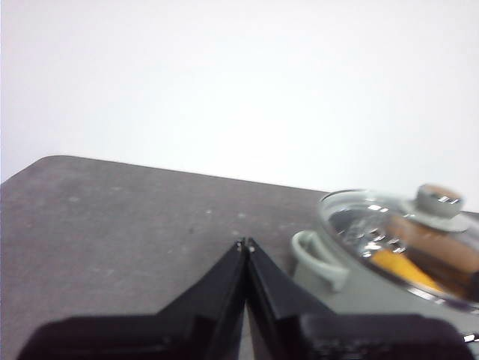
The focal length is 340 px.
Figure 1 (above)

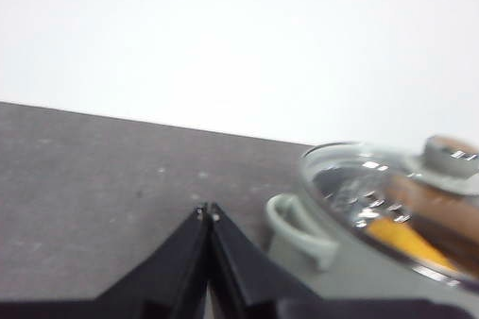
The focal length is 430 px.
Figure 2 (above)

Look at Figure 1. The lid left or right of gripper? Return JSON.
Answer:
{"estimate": "right"}
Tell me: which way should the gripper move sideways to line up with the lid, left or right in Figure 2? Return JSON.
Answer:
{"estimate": "right"}
